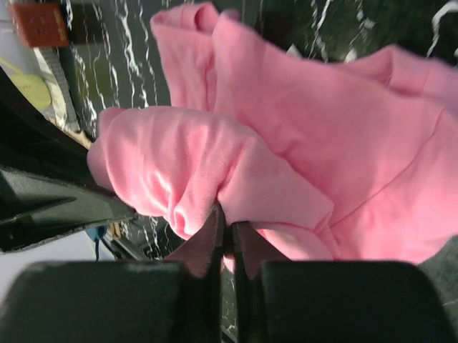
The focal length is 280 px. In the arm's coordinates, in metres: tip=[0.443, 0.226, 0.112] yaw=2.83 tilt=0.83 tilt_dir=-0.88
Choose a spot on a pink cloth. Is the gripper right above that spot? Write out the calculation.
Pink cloth: pixel (301, 137)
Spot straight below the gripper: (304, 165)
Gap right in the picture ≈ -0.006 m
Gap up in the picture ≈ 0.019 m
Picture right, in the arm's axes = (cos(yaw), sin(yaw)) = (cos(2.83), sin(2.83)) = (-0.952, 0.307)
Picture up, in the arm's axes = (-sin(yaw), cos(yaw)) = (-0.307, -0.952)
Move = gap right × picture right + gap up × picture up = -0.006 × (-0.952, 0.307) + 0.019 × (-0.307, -0.952) = (0.000, -0.020) m
Goal = tip + move = (0.443, 0.226) + (0.000, -0.020) = (0.443, 0.206) m
Length of the move = √(0.000² + (-0.020)²) = 0.02000 m
Lined up (within 0.02 m)? 0.02000 ≥ 0.02, so no
